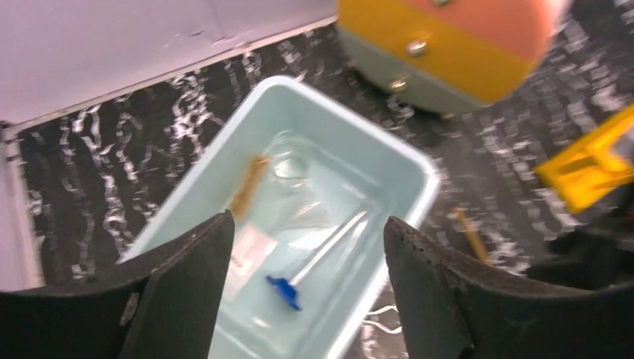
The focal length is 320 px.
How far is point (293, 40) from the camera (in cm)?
52.2
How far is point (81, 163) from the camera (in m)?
0.475
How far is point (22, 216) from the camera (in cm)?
45.8
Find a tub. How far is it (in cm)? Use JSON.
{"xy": [419, 172], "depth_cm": 32.1}
